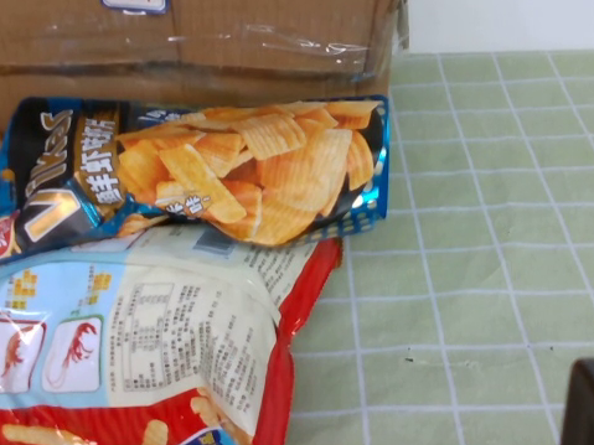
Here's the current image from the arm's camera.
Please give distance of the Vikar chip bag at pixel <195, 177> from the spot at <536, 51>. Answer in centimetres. 42.1 centimetres.
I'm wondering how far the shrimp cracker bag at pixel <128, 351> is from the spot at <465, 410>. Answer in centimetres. 18.5 centimetres.
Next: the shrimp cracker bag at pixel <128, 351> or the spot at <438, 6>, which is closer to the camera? The shrimp cracker bag at pixel <128, 351>.
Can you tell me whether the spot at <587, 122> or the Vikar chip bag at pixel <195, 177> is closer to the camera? The Vikar chip bag at pixel <195, 177>.
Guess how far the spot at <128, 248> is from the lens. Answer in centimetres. 40.6 centimetres.
